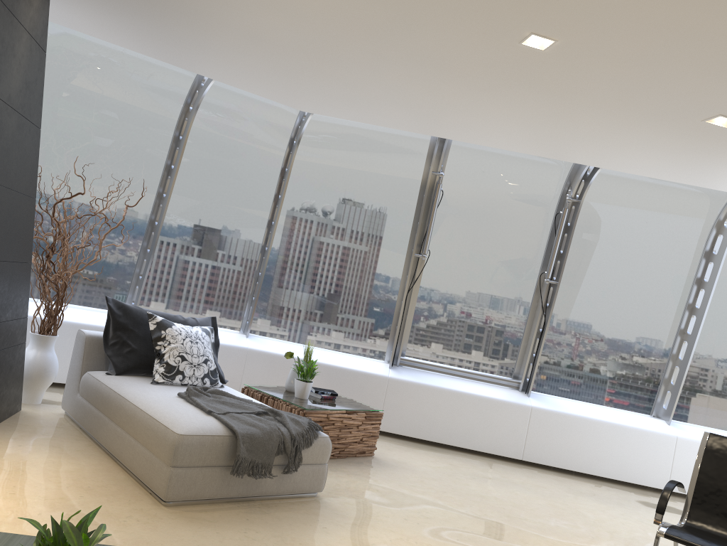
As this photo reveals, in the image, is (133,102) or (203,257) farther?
(203,257)

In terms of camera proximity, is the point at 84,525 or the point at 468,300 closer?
the point at 84,525

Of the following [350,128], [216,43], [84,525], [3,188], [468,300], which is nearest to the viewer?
[84,525]

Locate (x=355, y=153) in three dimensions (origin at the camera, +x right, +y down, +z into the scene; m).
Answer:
(-0.09, -1.26, 6.69)

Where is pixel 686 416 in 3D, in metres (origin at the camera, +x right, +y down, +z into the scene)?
(3.65, 1.62, 7.10)

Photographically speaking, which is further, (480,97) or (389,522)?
(480,97)

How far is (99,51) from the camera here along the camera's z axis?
556cm

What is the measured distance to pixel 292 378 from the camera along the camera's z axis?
5.71 meters

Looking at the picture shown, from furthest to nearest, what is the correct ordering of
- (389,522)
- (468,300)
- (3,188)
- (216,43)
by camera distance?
(468,300) > (216,43) > (389,522) > (3,188)

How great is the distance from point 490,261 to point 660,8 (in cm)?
419

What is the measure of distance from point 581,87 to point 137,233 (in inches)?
177

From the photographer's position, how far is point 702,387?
700cm

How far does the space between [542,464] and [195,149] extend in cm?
498

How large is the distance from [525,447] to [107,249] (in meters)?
4.77

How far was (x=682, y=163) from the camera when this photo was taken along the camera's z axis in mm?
4928

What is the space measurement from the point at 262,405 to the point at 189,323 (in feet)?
4.14

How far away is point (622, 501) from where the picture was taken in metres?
5.91

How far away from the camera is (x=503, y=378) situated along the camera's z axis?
7001 mm

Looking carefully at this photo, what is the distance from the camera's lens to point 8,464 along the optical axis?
371 centimetres

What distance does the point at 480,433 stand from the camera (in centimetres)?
665

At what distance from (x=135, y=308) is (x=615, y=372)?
16.9 feet

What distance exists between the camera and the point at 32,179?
13.5 ft

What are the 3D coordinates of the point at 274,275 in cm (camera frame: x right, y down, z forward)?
(-101, 3, 712)
